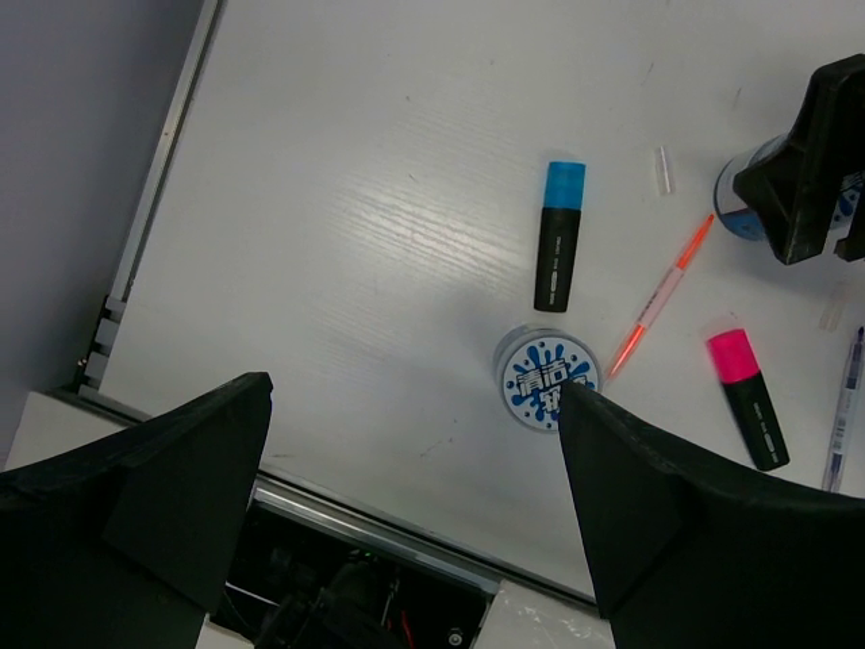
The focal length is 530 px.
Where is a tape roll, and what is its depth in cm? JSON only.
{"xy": [545, 377], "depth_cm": 32.6}
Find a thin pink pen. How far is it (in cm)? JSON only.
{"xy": [660, 296], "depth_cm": 38.5}
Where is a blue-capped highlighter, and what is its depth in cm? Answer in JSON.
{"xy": [560, 234], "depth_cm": 37.2}
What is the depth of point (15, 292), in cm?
36.2
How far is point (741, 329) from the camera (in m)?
0.383
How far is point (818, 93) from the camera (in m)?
0.224
